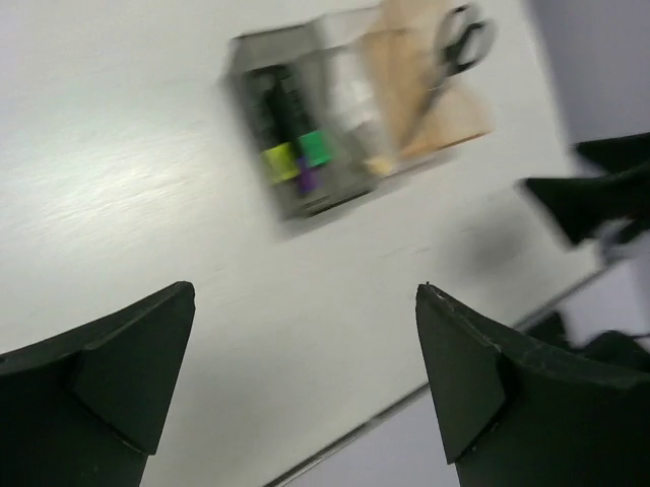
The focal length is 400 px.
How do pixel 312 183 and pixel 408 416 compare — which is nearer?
pixel 312 183

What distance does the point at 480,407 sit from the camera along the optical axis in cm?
8.9

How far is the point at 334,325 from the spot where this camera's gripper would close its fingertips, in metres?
0.274

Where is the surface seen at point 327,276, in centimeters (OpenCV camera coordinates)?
(1.1, 3.0, 41.4)

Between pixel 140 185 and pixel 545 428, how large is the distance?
1.144 ft

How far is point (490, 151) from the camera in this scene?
52.3cm

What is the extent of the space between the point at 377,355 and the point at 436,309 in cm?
32.8

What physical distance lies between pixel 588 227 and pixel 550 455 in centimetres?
32.2

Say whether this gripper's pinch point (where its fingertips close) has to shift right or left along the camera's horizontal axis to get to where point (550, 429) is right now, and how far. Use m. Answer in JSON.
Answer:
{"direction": "right", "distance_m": 0.042}

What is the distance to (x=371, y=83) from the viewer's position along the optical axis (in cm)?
45.1

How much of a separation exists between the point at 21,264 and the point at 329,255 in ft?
0.873

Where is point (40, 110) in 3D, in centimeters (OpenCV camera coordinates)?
(-22.2, -11.0, 31.6)

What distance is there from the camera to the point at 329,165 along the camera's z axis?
0.421 meters

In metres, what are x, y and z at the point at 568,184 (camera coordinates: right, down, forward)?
(0.207, -0.052, 0.325)

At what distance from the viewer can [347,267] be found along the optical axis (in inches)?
16.72

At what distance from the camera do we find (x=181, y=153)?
360 millimetres

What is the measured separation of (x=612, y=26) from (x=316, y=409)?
63.4cm

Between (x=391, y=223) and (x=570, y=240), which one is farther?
(x=391, y=223)

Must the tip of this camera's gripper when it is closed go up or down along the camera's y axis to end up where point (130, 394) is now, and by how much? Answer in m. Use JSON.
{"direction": "down", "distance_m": 0.021}

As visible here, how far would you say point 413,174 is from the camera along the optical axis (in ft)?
1.537

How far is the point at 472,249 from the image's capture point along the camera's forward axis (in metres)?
0.500

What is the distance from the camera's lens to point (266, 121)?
1.269ft

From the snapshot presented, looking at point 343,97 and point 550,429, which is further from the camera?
point 343,97

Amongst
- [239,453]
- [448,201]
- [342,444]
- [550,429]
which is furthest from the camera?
[448,201]

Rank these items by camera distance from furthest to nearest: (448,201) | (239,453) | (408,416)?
(448,201) → (408,416) → (239,453)

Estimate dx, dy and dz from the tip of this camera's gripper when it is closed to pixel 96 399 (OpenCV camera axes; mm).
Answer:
(-43, 17, -63)

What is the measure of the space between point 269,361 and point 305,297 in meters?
0.071
